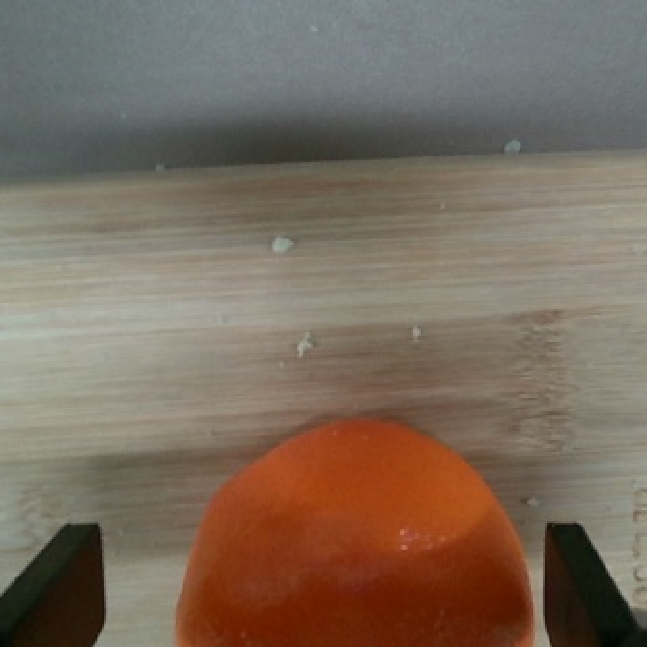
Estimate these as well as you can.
If I wanted my jaws lined up with the orange, how far would I slide sideways? Reply in plain English. With respect to the gripper tips, the lateral displacement of the orange is 0.8 centimeters right.
In the picture from the camera on the wrist, what's the up/down difference between the cutting board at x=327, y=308 and the gripper's direction line? Reply in plain English. The gripper-frame vertical offset from the gripper line to the cutting board comes out to 5.0 centimeters up.
What's the approach-axis offset to the cutting board from the fingertips? Reply in plain English. The fingertips would draw even with the cutting board after a forward move of 1.2 centimeters.
